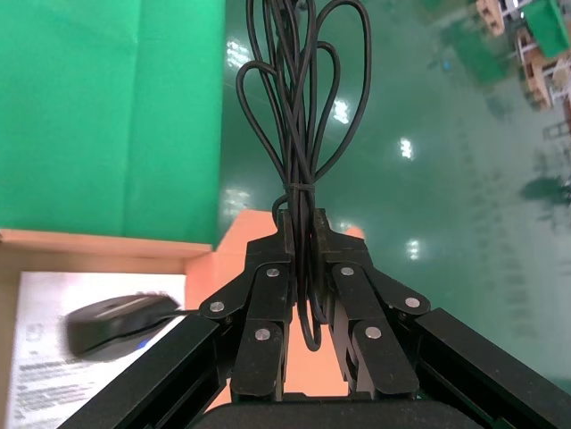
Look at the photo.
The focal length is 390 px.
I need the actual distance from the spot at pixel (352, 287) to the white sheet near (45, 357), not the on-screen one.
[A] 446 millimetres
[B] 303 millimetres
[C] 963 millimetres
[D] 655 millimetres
[B]
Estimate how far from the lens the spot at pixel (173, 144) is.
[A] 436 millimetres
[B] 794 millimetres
[A]
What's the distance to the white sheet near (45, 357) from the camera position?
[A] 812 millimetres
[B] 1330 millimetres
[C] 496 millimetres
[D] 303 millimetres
[D]
